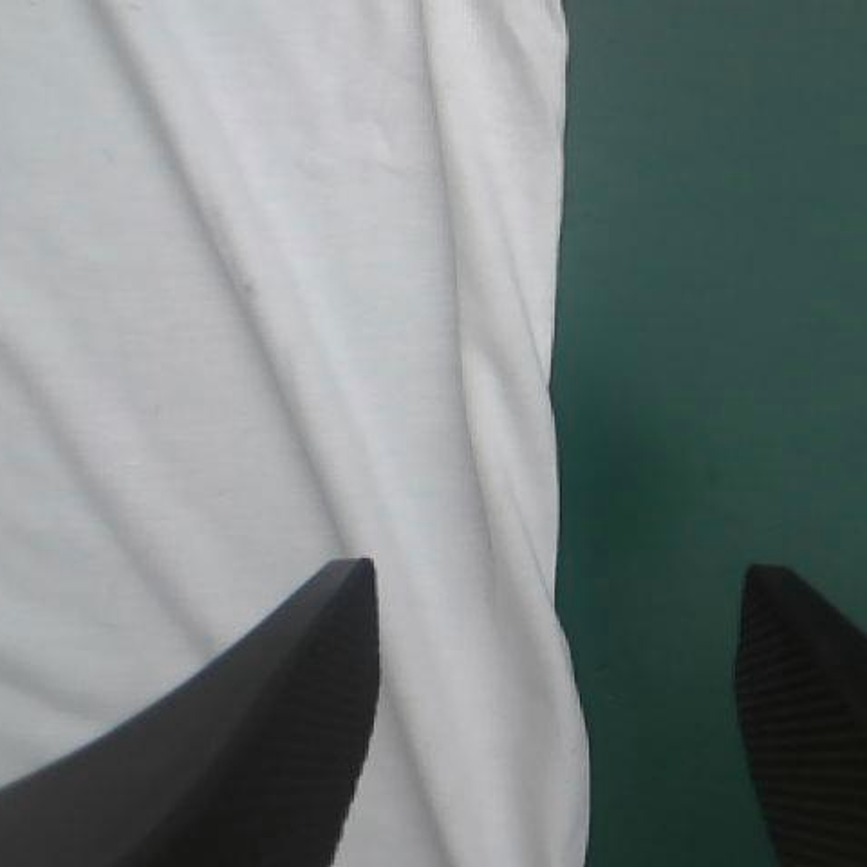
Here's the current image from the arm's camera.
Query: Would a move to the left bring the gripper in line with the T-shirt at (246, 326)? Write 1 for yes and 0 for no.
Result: 1
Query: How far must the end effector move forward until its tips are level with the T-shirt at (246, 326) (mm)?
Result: 183
